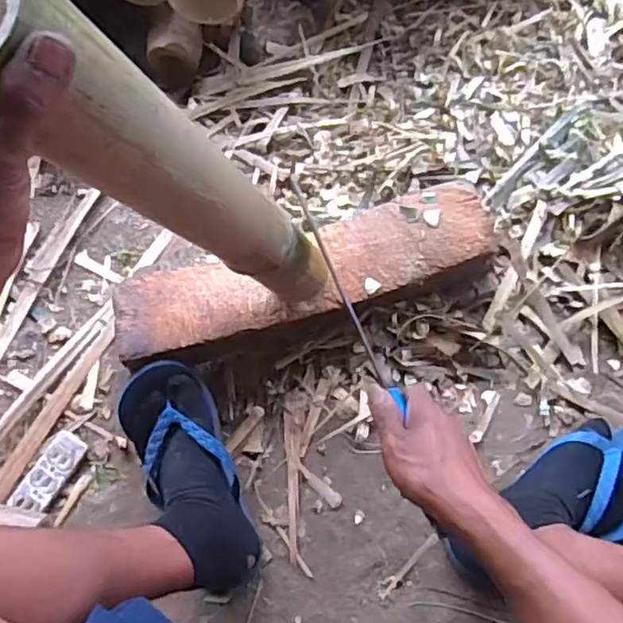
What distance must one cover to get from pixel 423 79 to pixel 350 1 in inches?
8.58

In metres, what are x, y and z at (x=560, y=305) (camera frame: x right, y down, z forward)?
(0.323, -0.008, 0.806)

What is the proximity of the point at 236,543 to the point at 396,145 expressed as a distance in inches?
22.22

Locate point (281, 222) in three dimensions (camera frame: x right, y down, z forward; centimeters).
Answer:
(-2.6, -7.9, 54.7)

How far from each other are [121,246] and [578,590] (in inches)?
28.15

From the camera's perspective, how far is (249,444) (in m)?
0.743

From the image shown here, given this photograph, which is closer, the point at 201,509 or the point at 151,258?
the point at 201,509

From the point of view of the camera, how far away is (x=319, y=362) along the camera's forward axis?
0.771 m

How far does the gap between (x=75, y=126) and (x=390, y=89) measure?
0.739 metres

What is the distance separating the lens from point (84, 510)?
0.741 metres

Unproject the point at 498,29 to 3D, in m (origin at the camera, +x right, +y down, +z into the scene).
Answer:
(0.302, -0.454, 1.003)

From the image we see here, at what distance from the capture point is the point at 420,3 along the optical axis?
3.436ft

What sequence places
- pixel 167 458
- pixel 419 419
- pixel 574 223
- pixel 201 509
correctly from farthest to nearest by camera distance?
pixel 574 223
pixel 167 458
pixel 201 509
pixel 419 419

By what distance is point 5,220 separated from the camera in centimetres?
27.7

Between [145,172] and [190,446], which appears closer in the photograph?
[145,172]

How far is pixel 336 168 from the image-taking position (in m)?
0.882

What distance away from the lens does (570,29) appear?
1.011m

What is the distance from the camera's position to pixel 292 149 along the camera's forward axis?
3.007 ft

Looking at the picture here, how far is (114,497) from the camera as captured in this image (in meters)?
0.750

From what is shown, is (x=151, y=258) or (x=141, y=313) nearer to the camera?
(x=141, y=313)

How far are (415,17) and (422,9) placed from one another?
0.027m

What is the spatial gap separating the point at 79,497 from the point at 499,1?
1001mm

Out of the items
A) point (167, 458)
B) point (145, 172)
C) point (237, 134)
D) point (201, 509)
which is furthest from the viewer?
point (237, 134)
